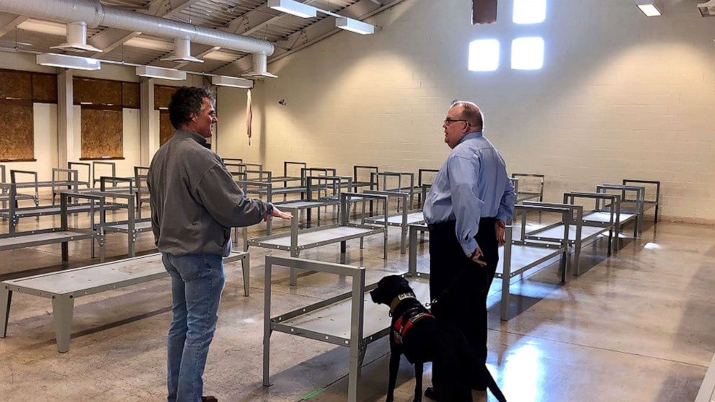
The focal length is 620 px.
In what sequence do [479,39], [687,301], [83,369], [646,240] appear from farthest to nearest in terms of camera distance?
[479,39] > [646,240] > [687,301] > [83,369]

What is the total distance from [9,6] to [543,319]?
746cm

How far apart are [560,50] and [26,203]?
10049mm

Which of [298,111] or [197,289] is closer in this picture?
[197,289]

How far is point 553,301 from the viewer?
4.96 m

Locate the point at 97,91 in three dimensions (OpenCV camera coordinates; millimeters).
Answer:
(-5589, -2364, 13367)

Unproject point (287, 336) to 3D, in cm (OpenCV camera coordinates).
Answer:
(-43, 85, 388)

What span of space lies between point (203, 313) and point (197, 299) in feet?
0.21

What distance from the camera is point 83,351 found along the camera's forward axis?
3.53 m

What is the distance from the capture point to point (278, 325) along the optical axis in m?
3.09

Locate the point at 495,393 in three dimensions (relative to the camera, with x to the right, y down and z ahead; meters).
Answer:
(0.57, 0.79, 2.55)

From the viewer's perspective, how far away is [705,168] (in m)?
9.98

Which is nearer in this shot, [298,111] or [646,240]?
[646,240]

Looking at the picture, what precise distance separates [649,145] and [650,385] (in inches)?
320

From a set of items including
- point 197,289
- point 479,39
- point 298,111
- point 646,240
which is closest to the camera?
point 197,289

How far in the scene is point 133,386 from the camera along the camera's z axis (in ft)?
10.00

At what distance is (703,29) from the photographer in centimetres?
979

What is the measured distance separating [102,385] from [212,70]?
12906 millimetres

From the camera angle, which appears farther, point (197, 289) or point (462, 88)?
point (462, 88)

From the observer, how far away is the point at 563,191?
11.2 meters

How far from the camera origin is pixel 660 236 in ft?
28.1

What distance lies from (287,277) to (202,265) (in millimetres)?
3092

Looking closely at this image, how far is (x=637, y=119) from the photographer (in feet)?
34.3
